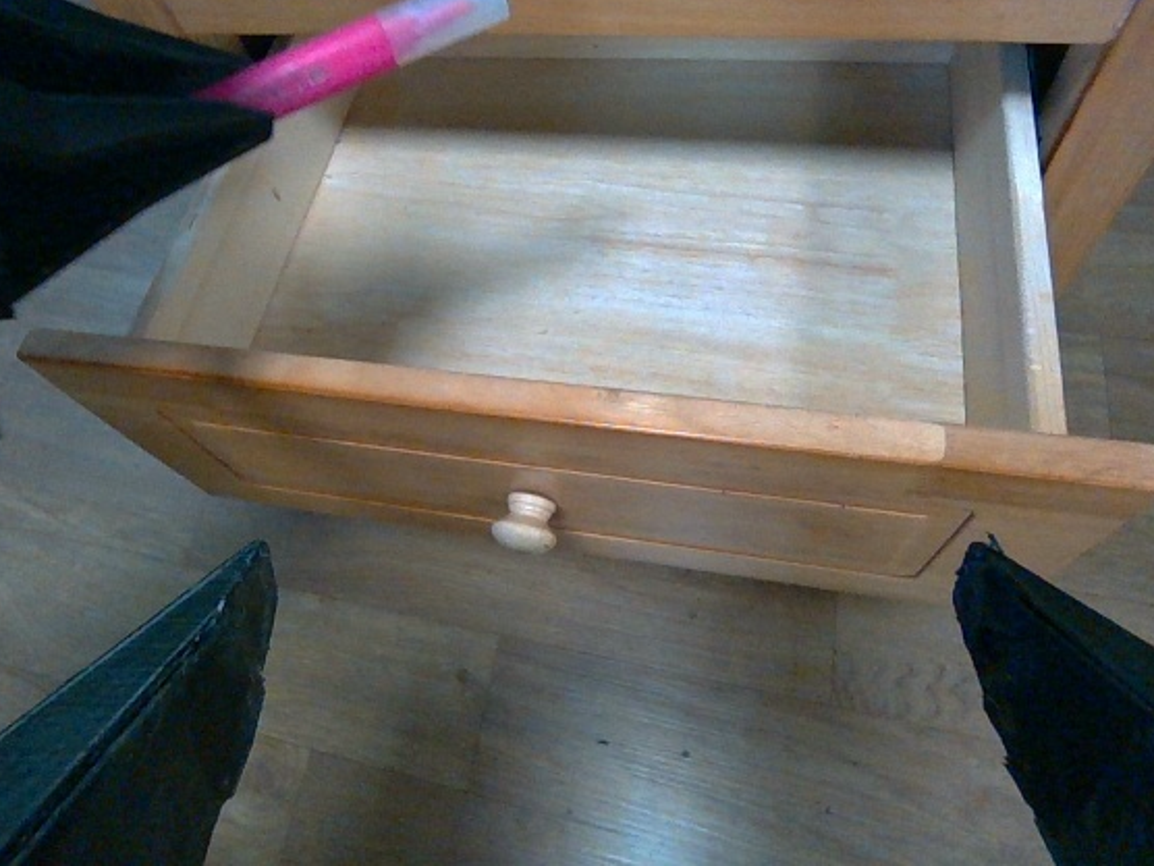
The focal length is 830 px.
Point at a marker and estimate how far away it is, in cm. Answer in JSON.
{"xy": [355, 44], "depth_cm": 22.8}
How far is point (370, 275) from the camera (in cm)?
42.3
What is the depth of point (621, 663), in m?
0.594
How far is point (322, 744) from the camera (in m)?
0.600
